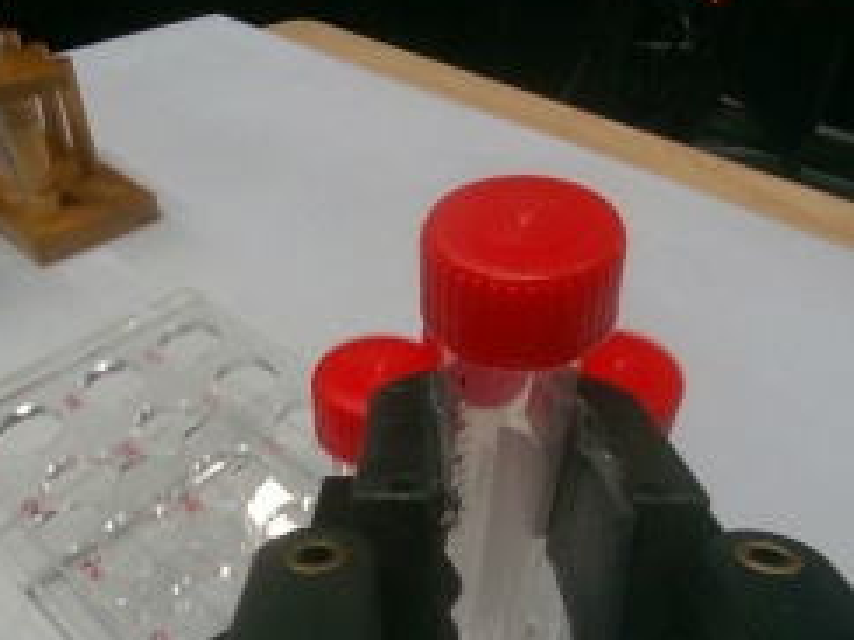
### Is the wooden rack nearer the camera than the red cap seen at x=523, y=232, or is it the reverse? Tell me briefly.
The red cap is closest.

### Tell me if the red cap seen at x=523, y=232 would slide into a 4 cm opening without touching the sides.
yep

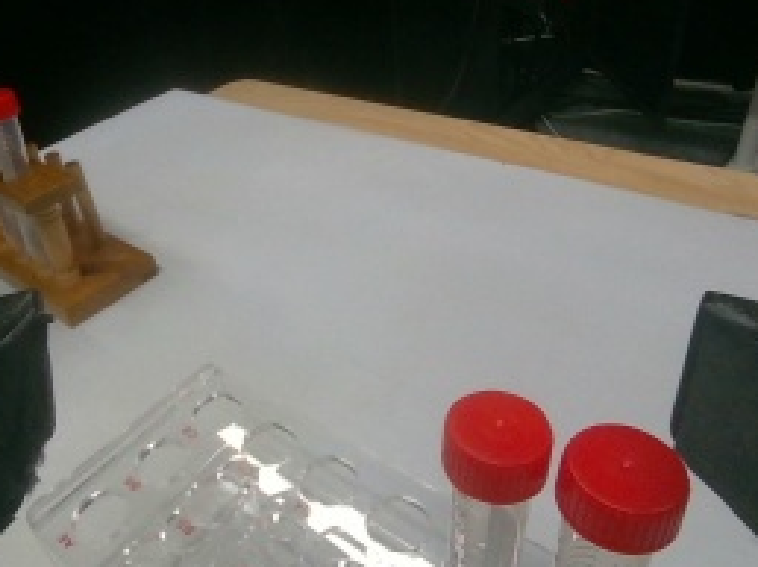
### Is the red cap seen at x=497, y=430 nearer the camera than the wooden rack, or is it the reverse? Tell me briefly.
The red cap is closest.

